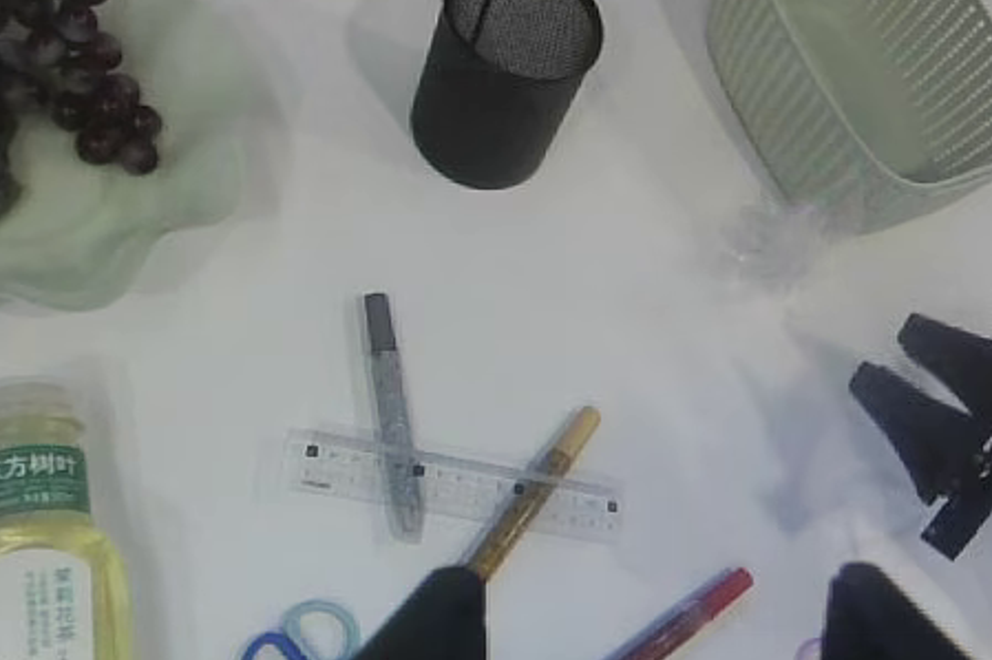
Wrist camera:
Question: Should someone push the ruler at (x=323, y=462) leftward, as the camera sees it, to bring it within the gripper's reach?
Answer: no

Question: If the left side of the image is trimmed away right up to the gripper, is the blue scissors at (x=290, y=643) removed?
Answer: yes

